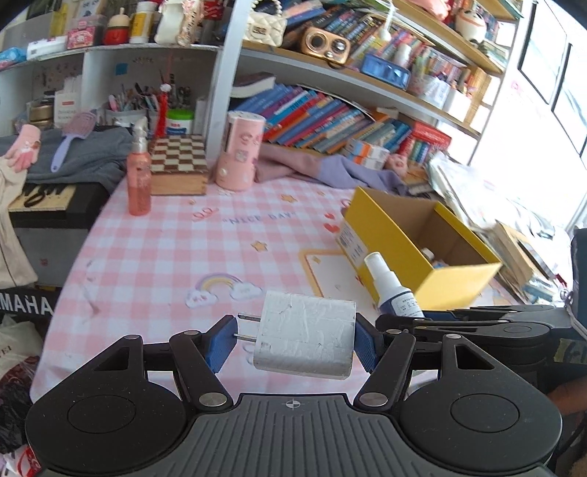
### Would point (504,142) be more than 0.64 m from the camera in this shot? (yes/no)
yes

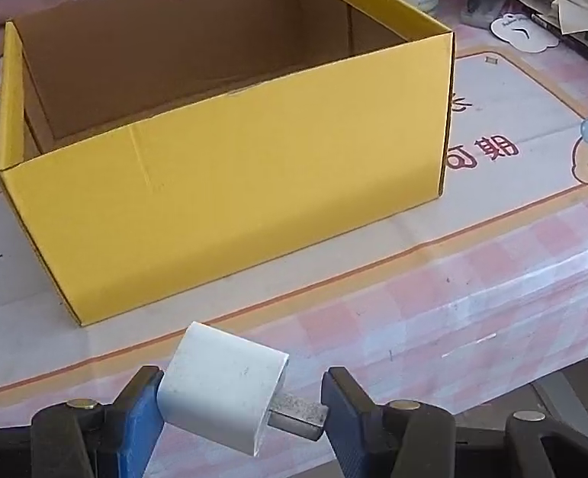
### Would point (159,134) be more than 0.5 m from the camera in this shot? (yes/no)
no

